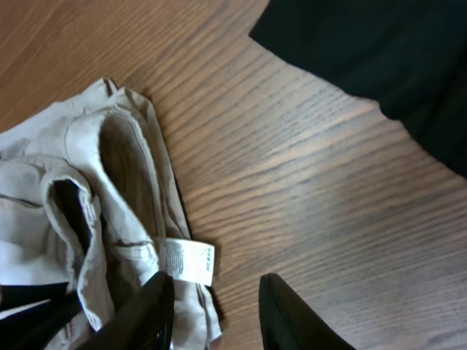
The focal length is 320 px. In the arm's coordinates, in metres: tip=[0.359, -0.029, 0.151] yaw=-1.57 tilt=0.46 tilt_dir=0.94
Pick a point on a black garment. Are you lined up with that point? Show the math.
Black garment: at (428, 56)
Where the gripper would land: (294, 188)
Error right in the image ≈ 0.077 m
Error up in the image ≈ 0.089 m
Image right, in the arm's axes = (cos(yaw), sin(yaw)) = (cos(-1.57), sin(-1.57)) = (0.001, -1.000)
Image up, in the arm's axes = (-sin(yaw), cos(yaw)) = (1.000, 0.001)
Move = error right × image right + error up × image up = 0.077 × (0.001, -1.000) + 0.089 × (1.000, 0.001) = (0.089, -0.077) m
Goal = tip + move = (0.359, -0.029) + (0.089, -0.077) = (0.448, -0.106) m
Distance to move = √(0.089² + (-0.077)²) = 0.118 m
Lined up (within 0.02 m)? 0.118 ≥ 0.02, so no
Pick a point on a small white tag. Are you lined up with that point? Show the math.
Small white tag: at (186, 256)
Where the gripper would land: (294, 188)
Error right in the image ≈ -0.086 m
Error up in the image ≈ -0.065 m
Image right, in the arm's axes = (cos(yaw), sin(yaw)) = (cos(-1.57), sin(-1.57)) = (0.001, -1.000)
Image up, in the arm's axes = (-sin(yaw), cos(yaw)) = (1.000, 0.001)
Move = error right × image right + error up × image up = -0.086 × (0.001, -1.000) + (-0.065) × (1.000, 0.001) = (-0.065, 0.086) m
Goal = tip + move = (0.359, -0.029) + (-0.065, 0.086) = (0.294, 0.057) m
Distance to move = √((-0.065)² + 0.086²) = 0.108 m
Lined up (within 0.02 m)? 0.108 ≥ 0.02, so no
